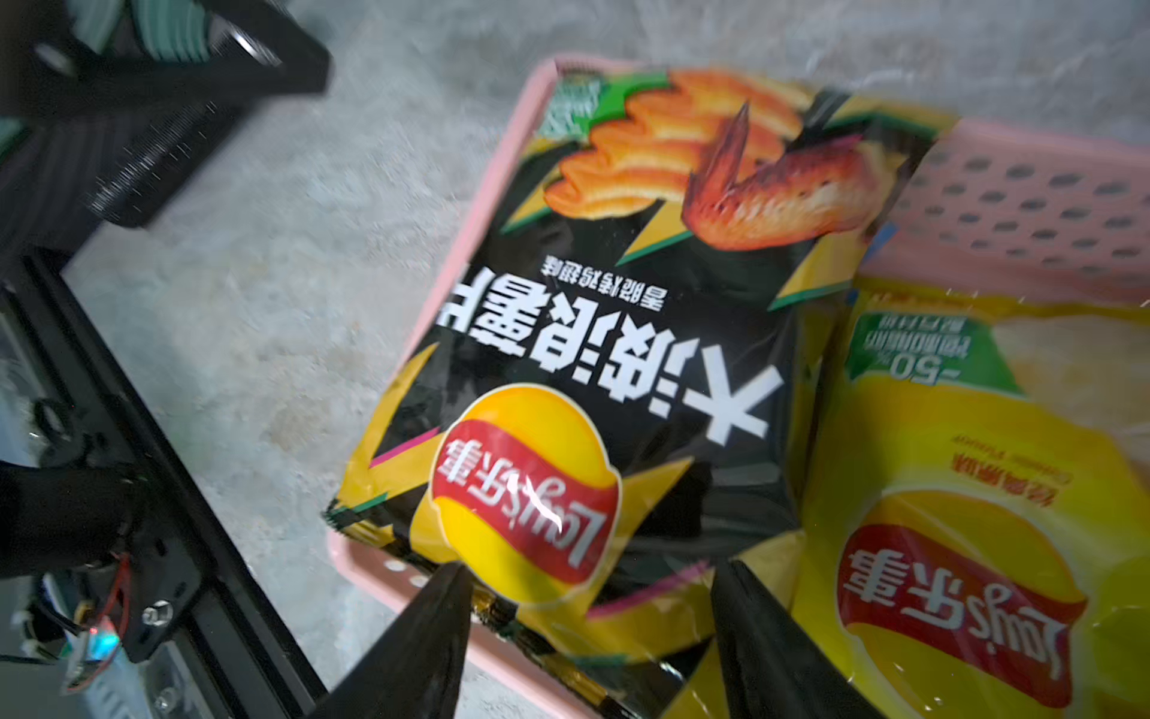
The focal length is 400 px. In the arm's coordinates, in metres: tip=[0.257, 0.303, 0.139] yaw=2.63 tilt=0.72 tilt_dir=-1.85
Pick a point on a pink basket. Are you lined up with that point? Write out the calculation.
Pink basket: at (1020, 215)
Where the gripper would land if lowered straight down: (596, 572)
Gap right in the picture ≈ 0.174 m
Gap up in the picture ≈ 0.125 m
Picture right, in the arm's axes = (cos(yaw), sin(yaw)) = (cos(2.63), sin(2.63)) = (-0.872, 0.490)
Picture up, in the arm's axes = (-sin(yaw), cos(yaw)) = (-0.490, -0.872)
Move = gap right * picture right + gap up * picture up = 0.174 * (-0.872, 0.490) + 0.125 * (-0.490, -0.872) = (-0.213, -0.024) m
Goal = tip + move = (0.257, 0.303) + (-0.213, -0.024) = (0.044, 0.279) m
Distance to move = sqrt((-0.213)^2 + (-0.024)^2) = 0.214 m
Lined up (within 0.02 m)? 0.214 >= 0.02, so no
